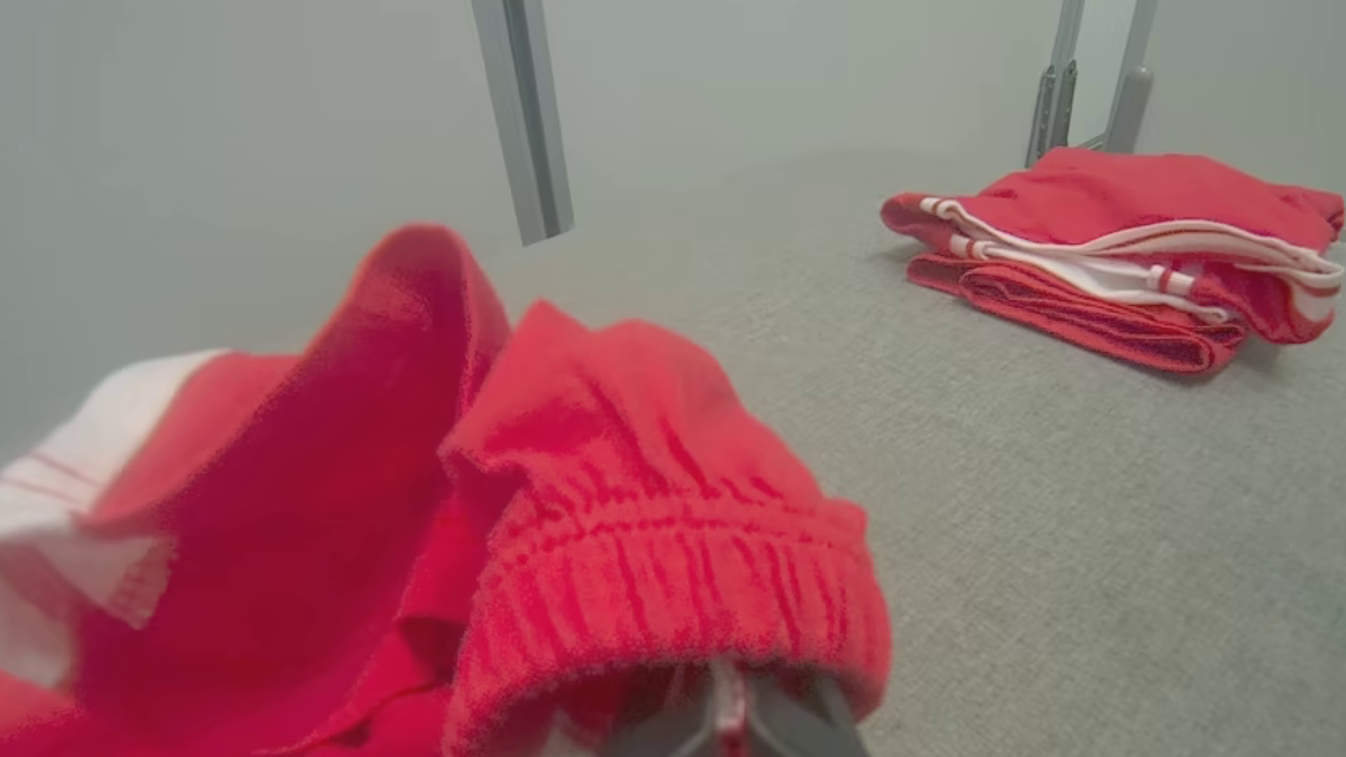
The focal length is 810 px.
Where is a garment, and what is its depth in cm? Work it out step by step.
Location: (1144, 255)
Endpoints: (931, 196), (1334, 304)
Size in the image = sqrt((1334 - 931)^2 + (304 - 196)^2) = 417 px
Real size: about 15.4 cm
Depth = focal length * real size / size in the image = 810 * 15.4 / 417 = 29.9 cm
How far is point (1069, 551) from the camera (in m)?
0.22
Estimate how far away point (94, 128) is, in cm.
48.0
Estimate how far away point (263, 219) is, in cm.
57.8
